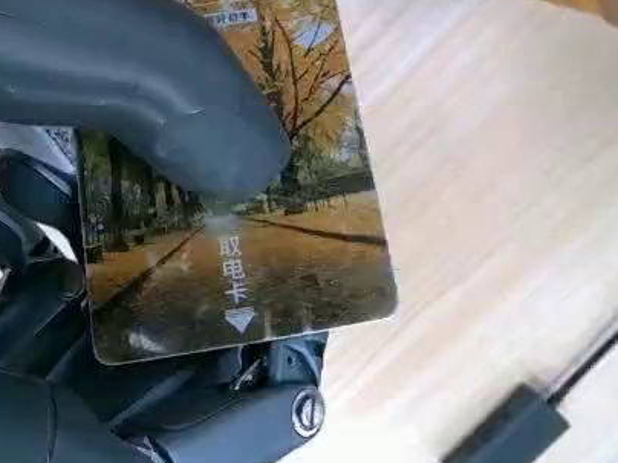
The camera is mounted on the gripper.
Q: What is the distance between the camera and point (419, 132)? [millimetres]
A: It's roughly 360 mm from the lens.
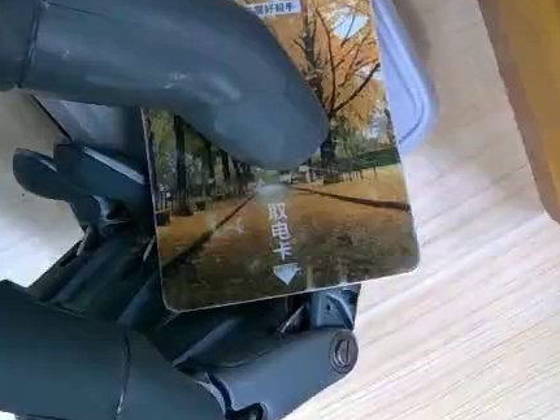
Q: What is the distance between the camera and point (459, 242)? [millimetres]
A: It's roughly 288 mm from the lens.
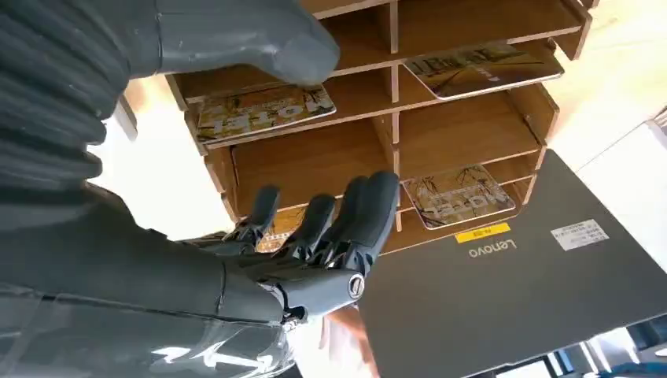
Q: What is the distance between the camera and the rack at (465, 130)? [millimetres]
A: It's roughly 232 mm from the lens.
